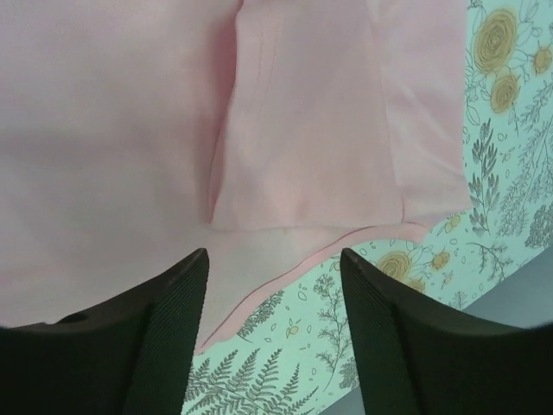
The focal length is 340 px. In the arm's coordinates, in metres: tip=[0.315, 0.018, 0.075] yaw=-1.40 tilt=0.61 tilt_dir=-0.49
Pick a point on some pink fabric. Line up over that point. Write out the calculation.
Pink fabric: at (116, 86)
Going straight down, the gripper lands at: (232, 204)
Offset right in the image ~ -0.053 m
Offset up in the image ~ 0.068 m
Image right, in the arm's axes = (cos(yaw), sin(yaw)) = (cos(-1.40), sin(-1.40)) = (0.170, -0.985)
Image up, in the arm's axes = (-sin(yaw), cos(yaw)) = (0.985, 0.170)
Move = offset right * image right + offset up * image up = -0.053 * (0.170, -0.985) + 0.068 * (0.985, 0.170) = (0.058, 0.064) m
Goal = tip + move = (0.315, 0.018) + (0.058, 0.064) = (0.373, 0.082) m
Distance to move = sqrt(0.058**2 + 0.064**2) = 0.086 m
Lined up before moving (within 0.02 m)? 0.086 >= 0.02, so no
